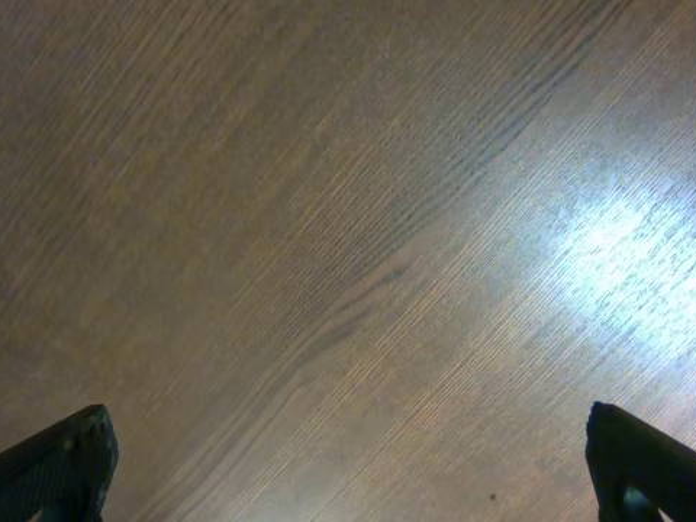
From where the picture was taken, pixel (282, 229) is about 28.6 centimetres away.
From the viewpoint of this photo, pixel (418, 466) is 32.9 centimetres away.
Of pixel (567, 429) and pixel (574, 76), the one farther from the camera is pixel (567, 429).
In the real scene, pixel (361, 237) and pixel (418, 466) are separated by 16.8 centimetres, point to point.
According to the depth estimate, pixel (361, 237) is 29.0 centimetres from the camera.
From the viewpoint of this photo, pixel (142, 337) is 29.5 centimetres away.
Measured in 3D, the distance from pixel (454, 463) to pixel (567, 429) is 8.3 centimetres.
